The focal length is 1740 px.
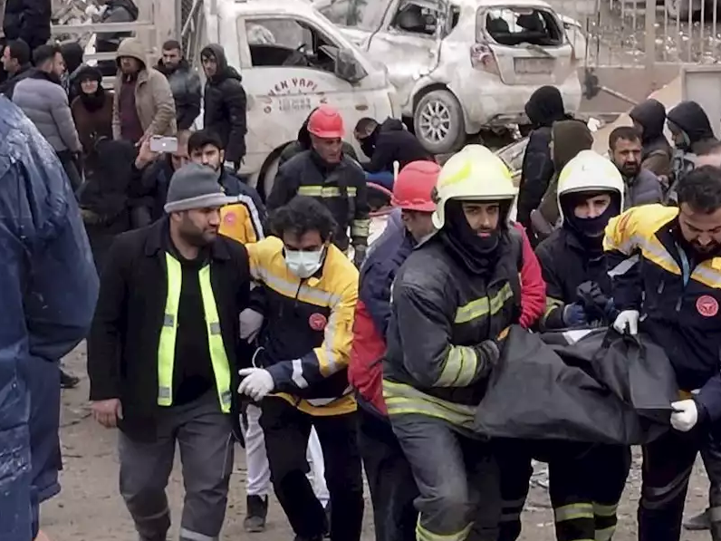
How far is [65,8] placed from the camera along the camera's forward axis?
70.2 feet

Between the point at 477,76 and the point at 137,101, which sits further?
the point at 477,76

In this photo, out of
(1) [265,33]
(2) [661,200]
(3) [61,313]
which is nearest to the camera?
(3) [61,313]

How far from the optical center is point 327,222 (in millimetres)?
6949

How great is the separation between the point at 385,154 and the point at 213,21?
609cm

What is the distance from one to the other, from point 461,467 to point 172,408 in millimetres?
1194

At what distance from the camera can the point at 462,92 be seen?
18.9 metres

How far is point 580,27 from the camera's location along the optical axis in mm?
20718

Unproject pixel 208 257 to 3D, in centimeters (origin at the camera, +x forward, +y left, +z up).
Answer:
(672, 59, 5)

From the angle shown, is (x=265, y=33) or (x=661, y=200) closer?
(x=661, y=200)

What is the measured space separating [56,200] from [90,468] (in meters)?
6.13

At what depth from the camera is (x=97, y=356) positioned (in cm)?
656

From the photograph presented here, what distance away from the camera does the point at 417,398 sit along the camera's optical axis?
615 cm

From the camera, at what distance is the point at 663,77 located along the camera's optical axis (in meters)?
20.3

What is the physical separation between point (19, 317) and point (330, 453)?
3.84m

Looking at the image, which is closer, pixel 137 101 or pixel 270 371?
pixel 270 371

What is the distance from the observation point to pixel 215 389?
667cm

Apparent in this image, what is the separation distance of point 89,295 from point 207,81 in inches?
482

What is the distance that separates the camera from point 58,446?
144 inches

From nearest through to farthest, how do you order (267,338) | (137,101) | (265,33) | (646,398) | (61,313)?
(61,313) < (646,398) < (267,338) < (137,101) < (265,33)

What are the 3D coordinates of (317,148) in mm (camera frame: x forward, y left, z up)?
(10235, 253, 720)

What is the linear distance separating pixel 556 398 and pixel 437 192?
84 centimetres

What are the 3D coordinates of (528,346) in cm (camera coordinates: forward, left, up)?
(615, -60, -27)
